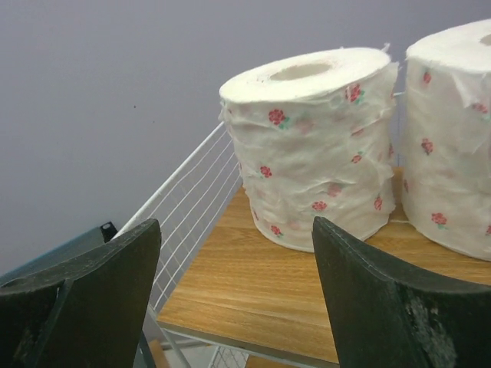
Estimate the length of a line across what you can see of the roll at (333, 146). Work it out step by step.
Physical size: about 10.0 cm
Opposite edges: (240, 169), (389, 133)
Size in pixels = sqrt((389 - 240)^2 + (169 - 133)^2) = 153 px
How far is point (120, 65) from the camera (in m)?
0.379
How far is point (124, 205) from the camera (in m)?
0.485
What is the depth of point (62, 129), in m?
0.425
